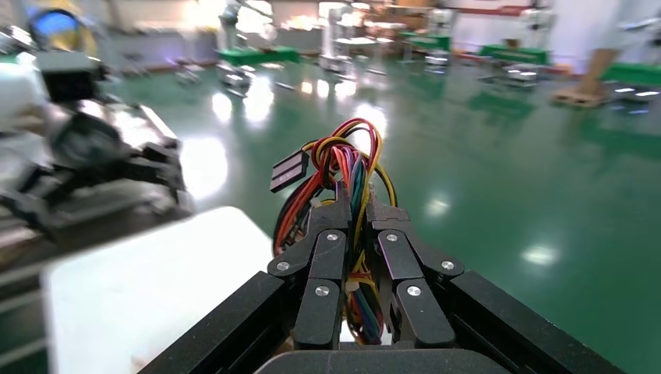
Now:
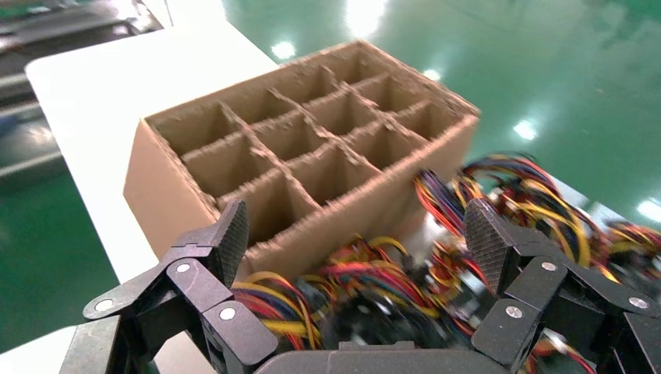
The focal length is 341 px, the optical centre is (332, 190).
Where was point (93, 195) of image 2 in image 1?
out of view
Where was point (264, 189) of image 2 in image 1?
out of view
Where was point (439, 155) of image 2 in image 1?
out of view
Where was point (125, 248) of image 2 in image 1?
out of view
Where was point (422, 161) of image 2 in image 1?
out of view
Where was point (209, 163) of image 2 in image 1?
out of view
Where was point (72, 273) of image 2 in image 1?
out of view
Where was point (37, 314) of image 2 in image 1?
out of view
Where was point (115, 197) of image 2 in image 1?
out of view
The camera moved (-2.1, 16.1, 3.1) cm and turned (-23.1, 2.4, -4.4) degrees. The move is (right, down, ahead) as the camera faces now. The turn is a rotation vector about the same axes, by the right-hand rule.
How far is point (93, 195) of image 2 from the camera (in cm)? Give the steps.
Same point in image 1: out of view, so can't triangulate
Depth by eye ≈ 65.3 cm
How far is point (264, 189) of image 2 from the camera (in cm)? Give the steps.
Same point in image 1: out of view, so can't triangulate
Depth by eye ≈ 38.2 cm
